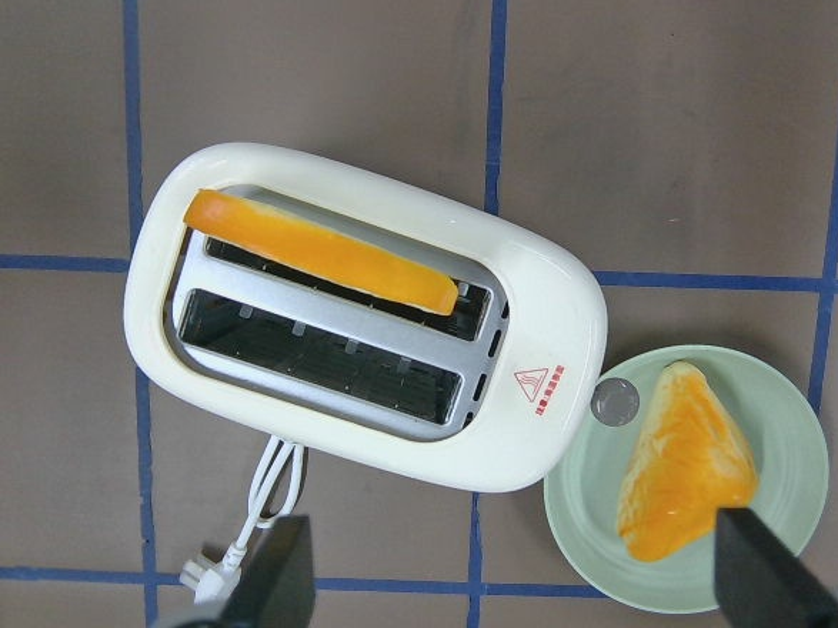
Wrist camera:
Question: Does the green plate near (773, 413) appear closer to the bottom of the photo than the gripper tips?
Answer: no

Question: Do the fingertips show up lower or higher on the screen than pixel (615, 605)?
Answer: higher

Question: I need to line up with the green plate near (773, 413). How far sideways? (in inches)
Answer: right by 8.3 in

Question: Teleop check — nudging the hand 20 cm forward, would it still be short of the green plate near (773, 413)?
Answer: yes

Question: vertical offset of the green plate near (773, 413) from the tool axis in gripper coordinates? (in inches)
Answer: down by 2.4 in

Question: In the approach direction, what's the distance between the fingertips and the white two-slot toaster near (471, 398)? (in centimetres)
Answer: approximately 14.9 cm

